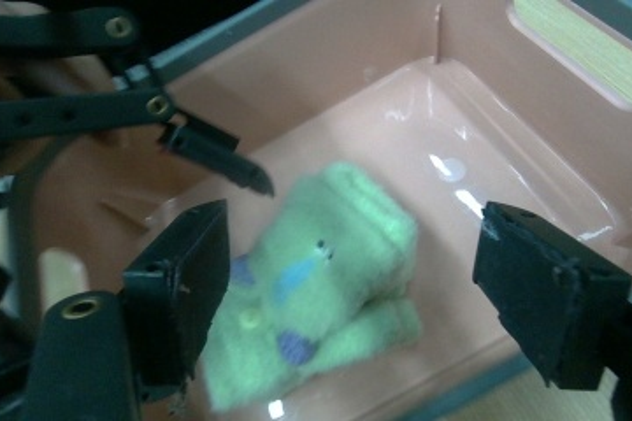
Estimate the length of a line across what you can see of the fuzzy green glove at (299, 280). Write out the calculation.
Actual span ≈ 7.0 cm
Edges: (274, 222), (336, 366)
Apparent span = sqrt((336 - 274)^2 + (366 - 222)^2) = 157 px
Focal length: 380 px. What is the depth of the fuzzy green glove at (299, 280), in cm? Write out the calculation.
Distance = focal length * actual span / apparent span = 380 * 7.0 / 157 = 16.9 cm
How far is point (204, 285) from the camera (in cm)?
8.1
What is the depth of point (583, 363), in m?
0.070
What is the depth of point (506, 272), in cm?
8.7
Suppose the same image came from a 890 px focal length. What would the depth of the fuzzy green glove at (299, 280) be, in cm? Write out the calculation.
Distance = focal length * actual span / apparent span = 890 * 7.0 / 157 = 39.7 cm
